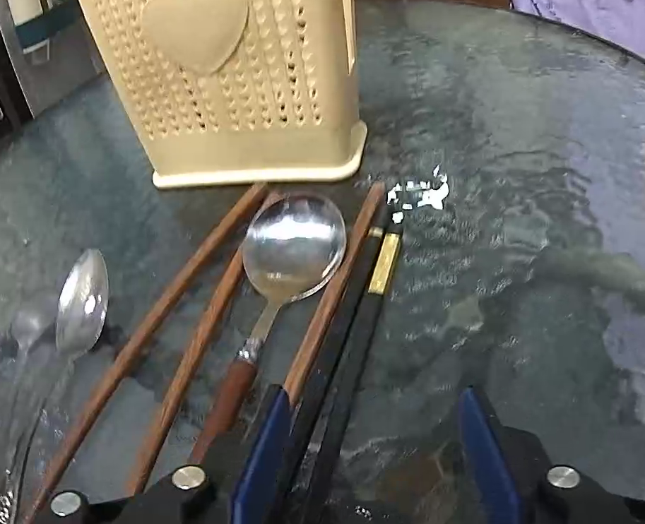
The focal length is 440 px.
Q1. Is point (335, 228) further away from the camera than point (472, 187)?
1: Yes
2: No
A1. 2

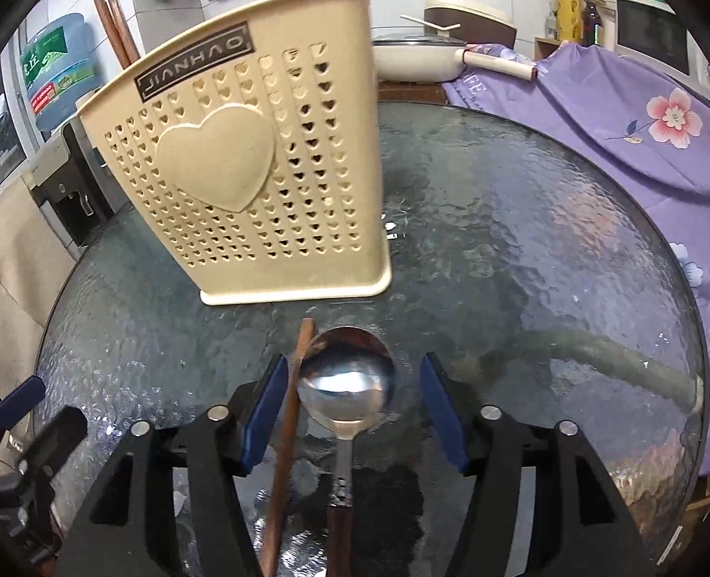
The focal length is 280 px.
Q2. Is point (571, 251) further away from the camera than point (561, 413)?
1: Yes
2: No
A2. 1

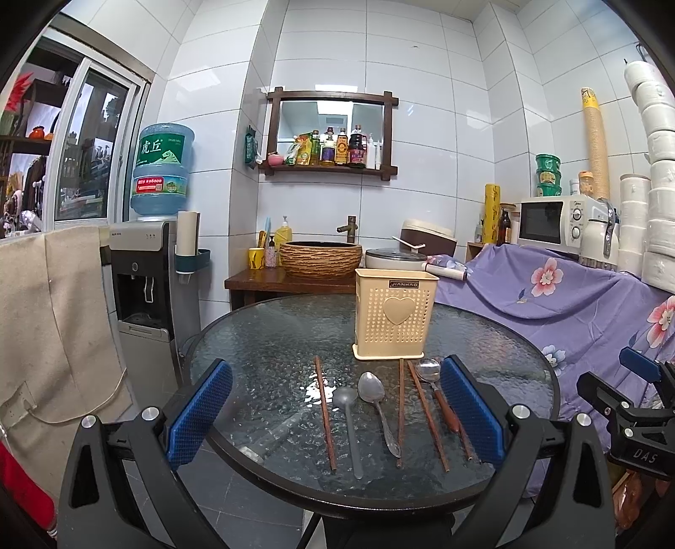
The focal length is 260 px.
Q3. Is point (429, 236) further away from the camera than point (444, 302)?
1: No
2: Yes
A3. 2

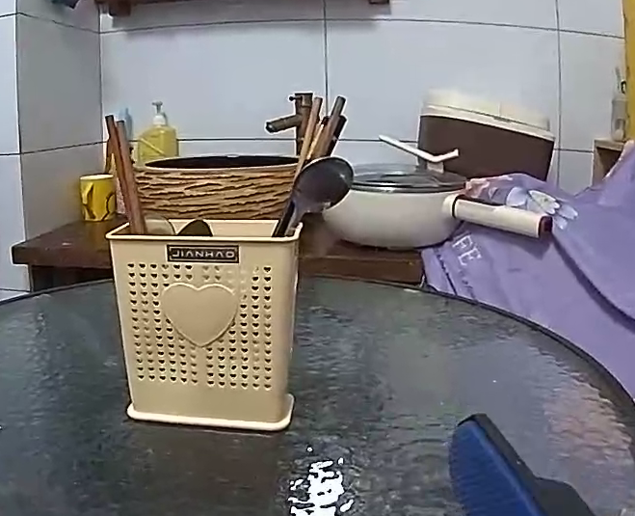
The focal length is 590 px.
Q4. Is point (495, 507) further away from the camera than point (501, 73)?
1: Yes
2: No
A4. 2

